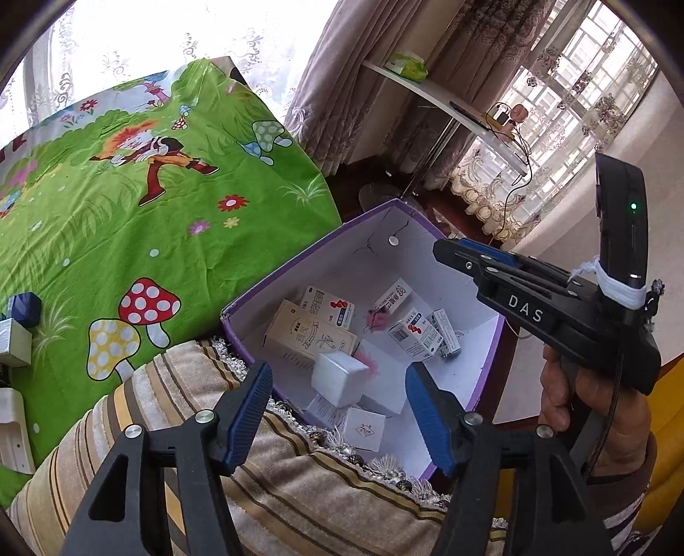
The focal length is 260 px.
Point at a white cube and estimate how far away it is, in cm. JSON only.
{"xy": [340, 377], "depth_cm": 24.6}
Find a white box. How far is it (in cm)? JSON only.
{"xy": [328, 307], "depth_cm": 32.9}
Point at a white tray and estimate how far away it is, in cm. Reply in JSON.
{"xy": [355, 263], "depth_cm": 42.6}
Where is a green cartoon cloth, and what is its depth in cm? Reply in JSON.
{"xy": [153, 199], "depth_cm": 24.4}
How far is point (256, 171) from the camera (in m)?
0.304
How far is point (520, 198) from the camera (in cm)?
117.5
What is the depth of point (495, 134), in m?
0.718
